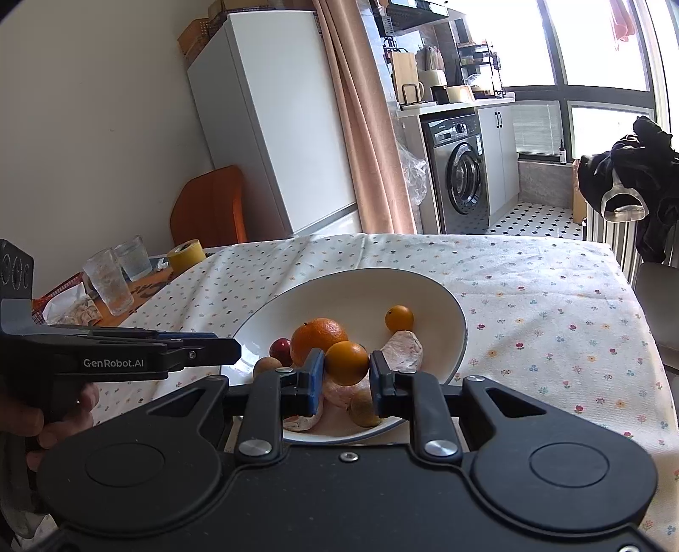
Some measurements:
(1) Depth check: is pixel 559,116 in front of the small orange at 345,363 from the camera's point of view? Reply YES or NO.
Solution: NO
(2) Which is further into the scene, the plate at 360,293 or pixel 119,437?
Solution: the plate at 360,293
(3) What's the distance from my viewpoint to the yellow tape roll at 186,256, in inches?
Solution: 22.9 inches
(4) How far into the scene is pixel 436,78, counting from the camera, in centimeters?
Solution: 172.5 centimeters
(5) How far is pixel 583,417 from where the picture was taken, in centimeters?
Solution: 15.6 centimeters
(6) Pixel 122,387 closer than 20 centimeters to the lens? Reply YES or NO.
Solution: NO
